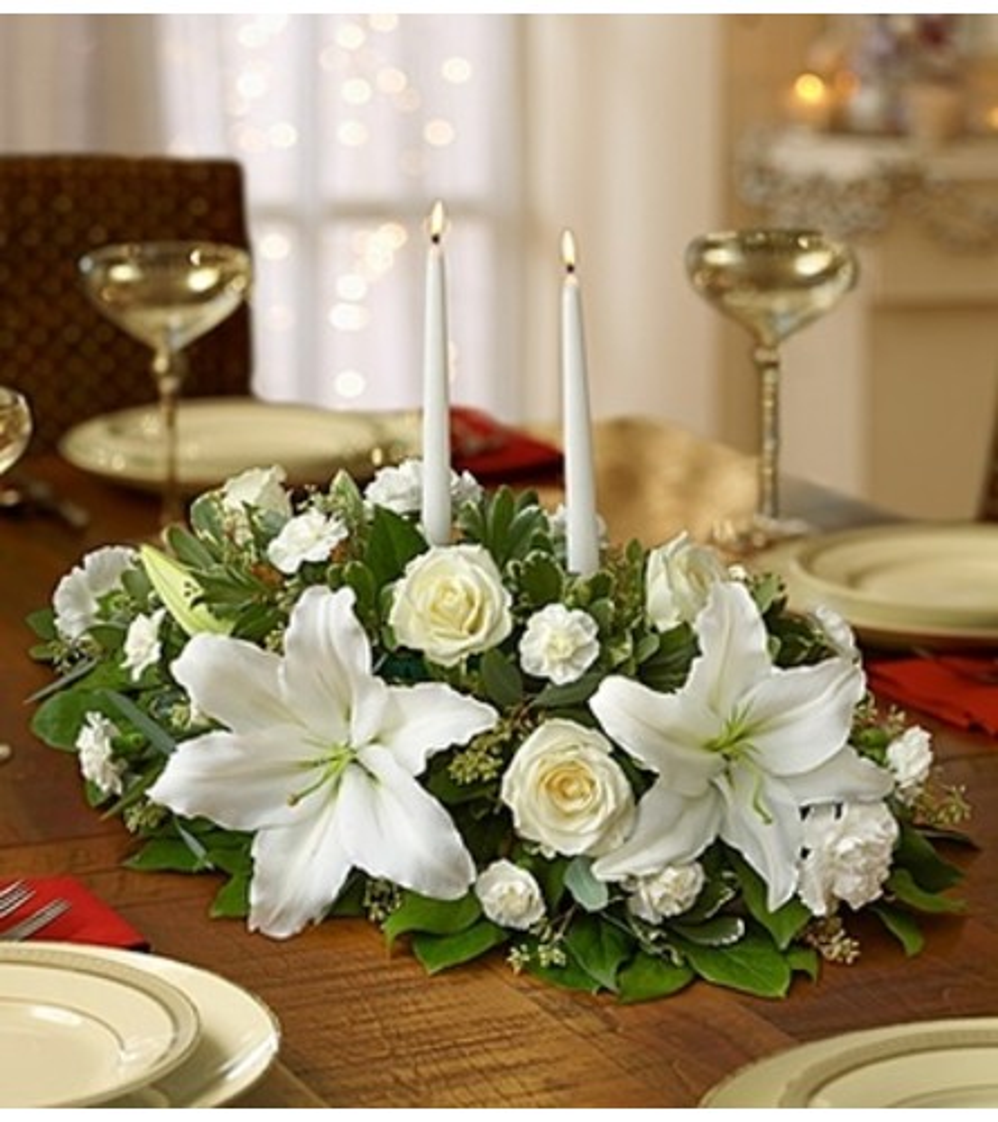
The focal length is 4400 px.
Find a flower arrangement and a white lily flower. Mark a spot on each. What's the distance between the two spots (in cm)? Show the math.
Flower arrangement: pixel (496, 737), depth ≈ 230.5 cm
White lily flower: pixel (319, 764), depth ≈ 231.6 cm
Difference across the image ≈ 9.4 cm
Depth difference = 231.6 - 230.5 = 1.1 cm
Total distance = √(difference across the image² + depth difference²) = √(9.4² + 1.1²) = 9.5 cm
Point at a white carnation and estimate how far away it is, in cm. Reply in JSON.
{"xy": [409, 488], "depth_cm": 242.8}
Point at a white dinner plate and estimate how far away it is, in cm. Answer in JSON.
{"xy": [238, 443], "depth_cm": 358.1}
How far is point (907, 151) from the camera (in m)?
5.12
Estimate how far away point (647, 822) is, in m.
2.27
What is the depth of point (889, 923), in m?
2.31
